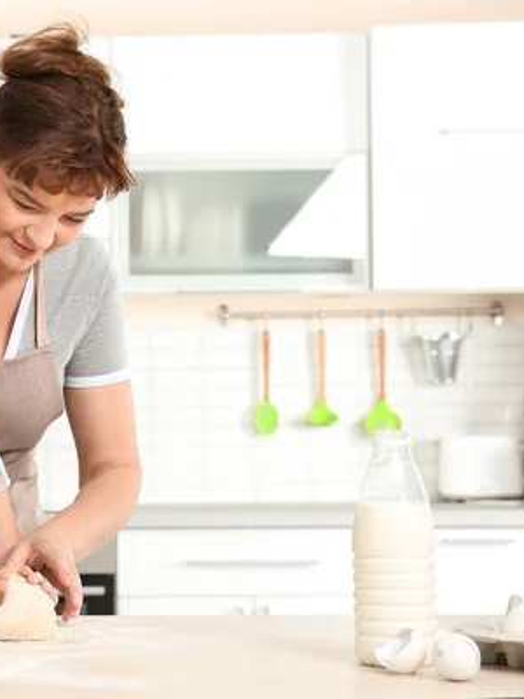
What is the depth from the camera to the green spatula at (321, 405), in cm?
690.7
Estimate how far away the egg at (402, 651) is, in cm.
302.3
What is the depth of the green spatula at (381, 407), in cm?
686.9
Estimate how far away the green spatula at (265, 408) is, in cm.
690.7
